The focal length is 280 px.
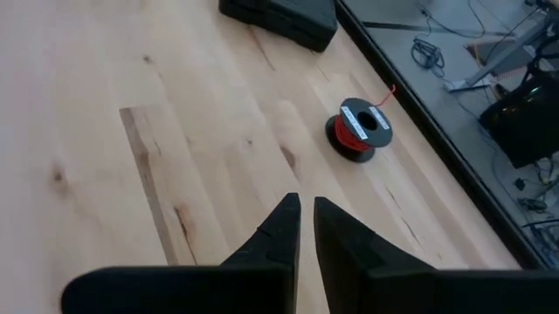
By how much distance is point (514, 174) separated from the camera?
6.258 ft

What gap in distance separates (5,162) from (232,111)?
0.582ft

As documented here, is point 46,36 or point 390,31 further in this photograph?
point 390,31

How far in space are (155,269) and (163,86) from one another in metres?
0.27

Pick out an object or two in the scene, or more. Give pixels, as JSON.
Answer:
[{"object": "red-wire spool", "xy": [358, 131]}]

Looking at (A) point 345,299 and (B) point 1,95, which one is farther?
(B) point 1,95

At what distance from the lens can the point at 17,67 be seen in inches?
9.01

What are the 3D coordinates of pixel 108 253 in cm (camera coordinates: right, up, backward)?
(-11.5, -6.3, -18.8)

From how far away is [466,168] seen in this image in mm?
364

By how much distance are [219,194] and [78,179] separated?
0.10 metres

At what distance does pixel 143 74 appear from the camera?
27.2 centimetres

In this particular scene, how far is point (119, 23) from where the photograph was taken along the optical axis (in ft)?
0.96

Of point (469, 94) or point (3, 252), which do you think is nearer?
point (3, 252)

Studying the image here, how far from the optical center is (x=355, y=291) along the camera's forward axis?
6.4 cm

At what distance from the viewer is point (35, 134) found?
208mm

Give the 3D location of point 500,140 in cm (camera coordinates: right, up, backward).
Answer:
(158.6, 12.8, -202.7)

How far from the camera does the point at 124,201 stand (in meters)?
0.21

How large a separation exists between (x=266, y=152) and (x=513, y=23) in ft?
16.21
